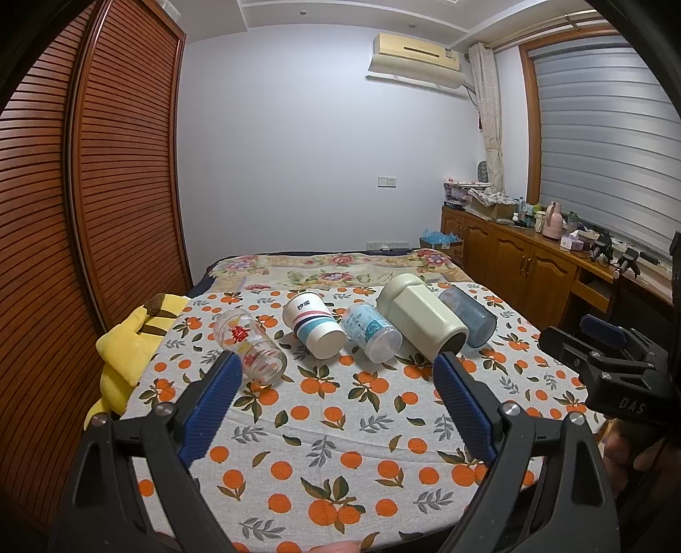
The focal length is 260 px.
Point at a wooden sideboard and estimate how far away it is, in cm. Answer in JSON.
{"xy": [532, 255], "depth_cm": 130.9}
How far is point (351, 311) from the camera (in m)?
0.384
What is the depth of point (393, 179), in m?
2.227
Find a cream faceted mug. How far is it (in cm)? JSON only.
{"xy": [422, 317], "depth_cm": 34.2}
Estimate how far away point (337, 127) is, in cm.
196.7
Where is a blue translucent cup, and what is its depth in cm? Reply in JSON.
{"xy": [468, 315], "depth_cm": 36.8}
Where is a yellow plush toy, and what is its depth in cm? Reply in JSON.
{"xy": [128, 345], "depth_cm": 42.8}
